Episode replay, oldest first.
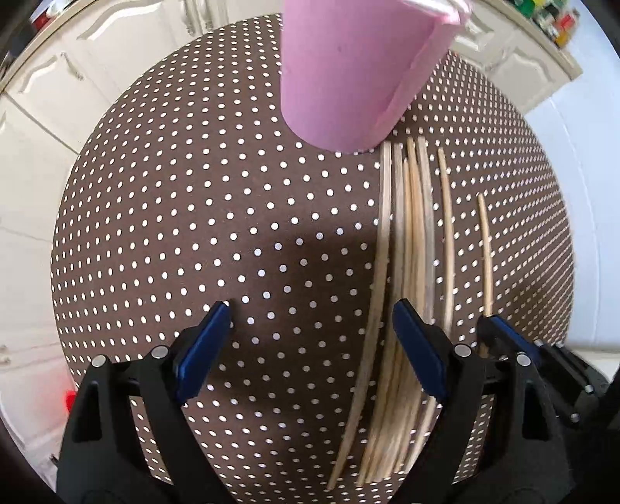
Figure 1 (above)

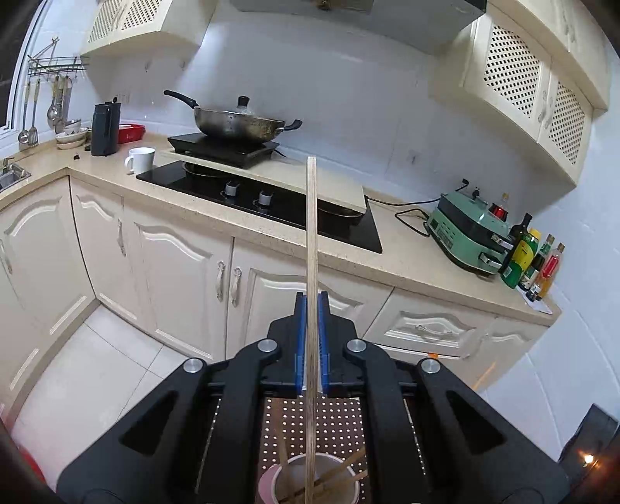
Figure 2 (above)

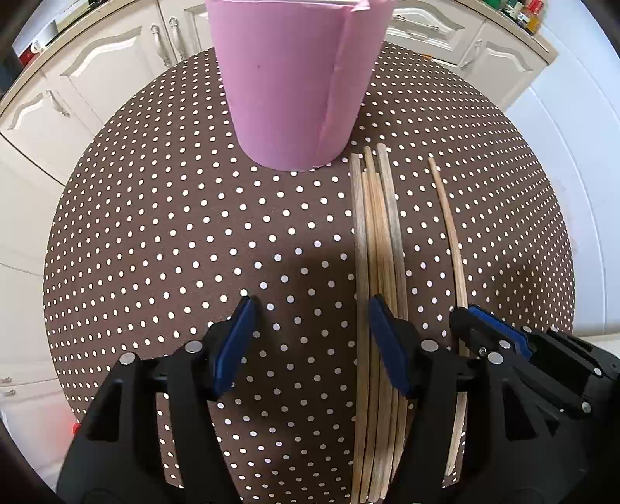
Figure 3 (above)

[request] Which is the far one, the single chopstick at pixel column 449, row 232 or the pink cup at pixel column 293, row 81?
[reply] single chopstick
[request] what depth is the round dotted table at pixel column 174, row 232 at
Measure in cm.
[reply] 12.6
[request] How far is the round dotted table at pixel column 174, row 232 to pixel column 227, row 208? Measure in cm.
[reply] 3.6
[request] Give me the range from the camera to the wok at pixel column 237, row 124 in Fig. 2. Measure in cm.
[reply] 60.7
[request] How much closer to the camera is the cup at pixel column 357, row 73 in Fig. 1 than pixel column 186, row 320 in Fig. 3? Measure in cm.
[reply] 3.6
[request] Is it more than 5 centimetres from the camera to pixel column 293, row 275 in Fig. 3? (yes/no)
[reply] yes
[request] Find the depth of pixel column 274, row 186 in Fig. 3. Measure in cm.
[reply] 13.7
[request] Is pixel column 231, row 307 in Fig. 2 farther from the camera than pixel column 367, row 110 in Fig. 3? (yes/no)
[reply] yes
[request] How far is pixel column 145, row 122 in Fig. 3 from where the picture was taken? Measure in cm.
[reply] 14.3
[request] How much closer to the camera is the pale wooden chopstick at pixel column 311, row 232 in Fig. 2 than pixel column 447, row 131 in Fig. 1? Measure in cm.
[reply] 3.5
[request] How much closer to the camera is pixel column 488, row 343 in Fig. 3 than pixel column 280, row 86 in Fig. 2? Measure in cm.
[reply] 76.9
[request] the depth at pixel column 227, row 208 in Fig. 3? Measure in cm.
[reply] 13.1
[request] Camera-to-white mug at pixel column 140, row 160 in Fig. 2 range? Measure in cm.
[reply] 57.4
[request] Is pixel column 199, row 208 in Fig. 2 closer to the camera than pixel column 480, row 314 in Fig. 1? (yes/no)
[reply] no
